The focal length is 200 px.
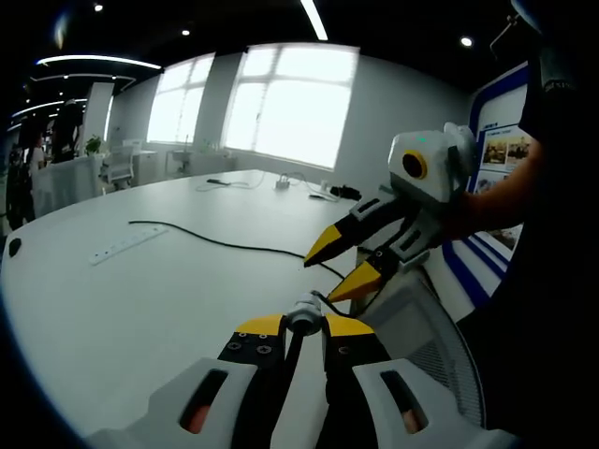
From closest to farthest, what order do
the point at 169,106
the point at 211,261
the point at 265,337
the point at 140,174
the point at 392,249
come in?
the point at 265,337, the point at 392,249, the point at 211,261, the point at 140,174, the point at 169,106

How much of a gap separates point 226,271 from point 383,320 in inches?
14.17

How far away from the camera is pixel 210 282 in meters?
0.391

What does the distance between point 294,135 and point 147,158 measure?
2.597 metres

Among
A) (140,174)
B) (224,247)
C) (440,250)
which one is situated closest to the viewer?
(224,247)

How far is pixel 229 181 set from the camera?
52.80 inches

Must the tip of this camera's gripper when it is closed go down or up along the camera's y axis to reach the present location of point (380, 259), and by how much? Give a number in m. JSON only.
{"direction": "up", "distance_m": 0.028}

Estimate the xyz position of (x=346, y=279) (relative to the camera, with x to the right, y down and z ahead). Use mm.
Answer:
(38, 47, 166)

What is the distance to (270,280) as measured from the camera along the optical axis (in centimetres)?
45.6

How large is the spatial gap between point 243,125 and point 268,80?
785mm

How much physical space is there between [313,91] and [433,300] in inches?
105.60

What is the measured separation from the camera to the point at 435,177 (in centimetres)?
13.5

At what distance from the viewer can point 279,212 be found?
93.2 centimetres

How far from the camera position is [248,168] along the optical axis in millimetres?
2710

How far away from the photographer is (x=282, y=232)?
73.2 centimetres

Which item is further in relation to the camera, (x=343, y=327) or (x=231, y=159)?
(x=231, y=159)

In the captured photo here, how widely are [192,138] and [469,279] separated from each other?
14.173 ft

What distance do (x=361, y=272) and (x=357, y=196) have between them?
1719 mm

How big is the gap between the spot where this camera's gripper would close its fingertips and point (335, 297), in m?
0.054

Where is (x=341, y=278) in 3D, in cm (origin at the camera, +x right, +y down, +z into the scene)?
(10.6, 14.5, 52.7)

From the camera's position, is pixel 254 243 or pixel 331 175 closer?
pixel 254 243

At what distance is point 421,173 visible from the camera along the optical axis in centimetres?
14.3

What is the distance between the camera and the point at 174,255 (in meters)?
0.432

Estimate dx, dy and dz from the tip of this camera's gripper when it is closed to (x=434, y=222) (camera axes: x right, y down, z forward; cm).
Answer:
(12.0, -6.2, 4.1)

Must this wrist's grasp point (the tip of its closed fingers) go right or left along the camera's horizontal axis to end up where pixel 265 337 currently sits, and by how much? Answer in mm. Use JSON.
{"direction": "left", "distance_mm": 21}

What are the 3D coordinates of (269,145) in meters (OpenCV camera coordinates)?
(-0.470, -1.116, 2.565)

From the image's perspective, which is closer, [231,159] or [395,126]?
[395,126]
